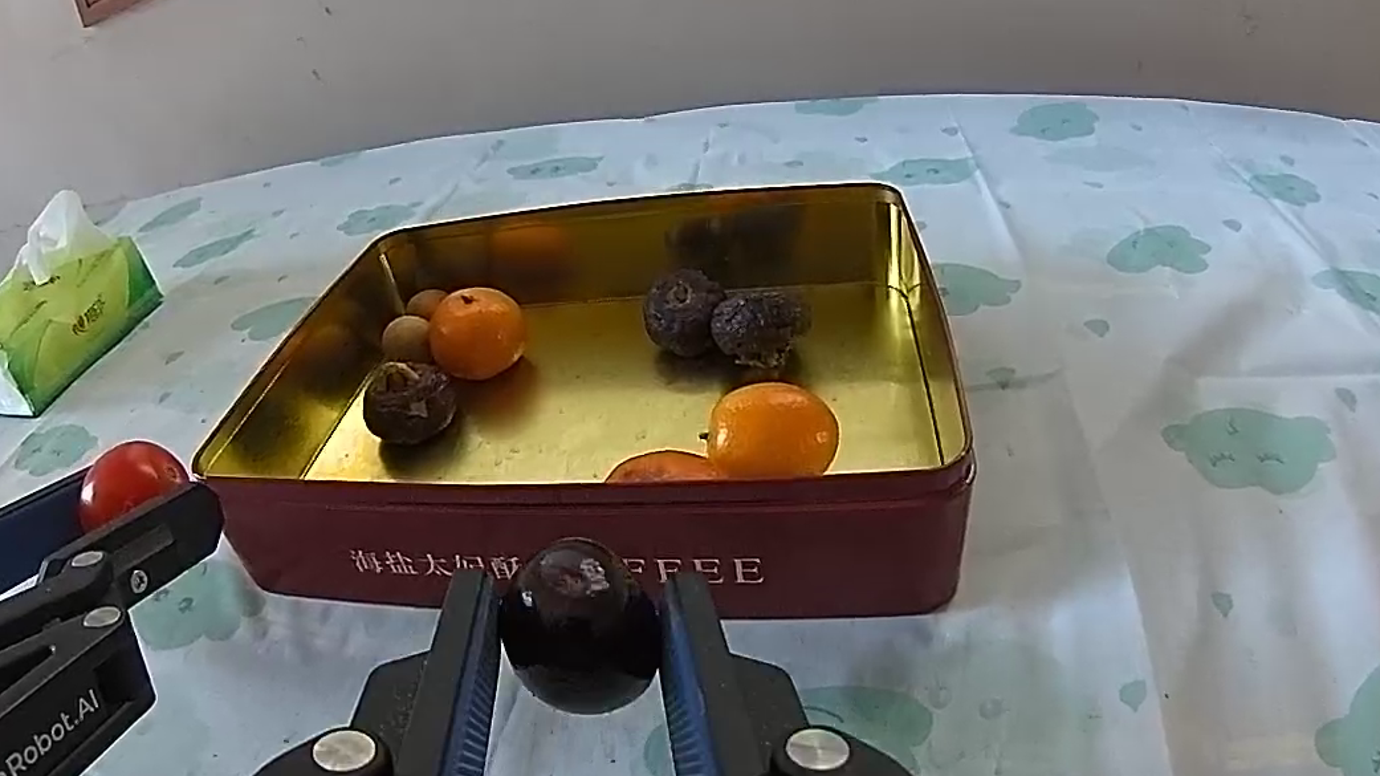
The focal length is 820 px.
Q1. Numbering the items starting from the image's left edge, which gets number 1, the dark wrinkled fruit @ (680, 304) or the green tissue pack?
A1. the green tissue pack

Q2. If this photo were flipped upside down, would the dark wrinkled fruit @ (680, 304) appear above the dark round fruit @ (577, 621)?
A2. no

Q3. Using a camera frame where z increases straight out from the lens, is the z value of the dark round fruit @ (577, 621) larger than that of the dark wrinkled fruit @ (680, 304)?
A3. no

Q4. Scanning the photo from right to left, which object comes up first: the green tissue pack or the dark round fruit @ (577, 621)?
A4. the dark round fruit

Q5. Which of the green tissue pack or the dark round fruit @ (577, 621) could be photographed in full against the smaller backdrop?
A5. the dark round fruit

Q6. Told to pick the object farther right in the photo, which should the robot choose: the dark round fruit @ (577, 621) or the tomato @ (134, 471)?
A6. the dark round fruit

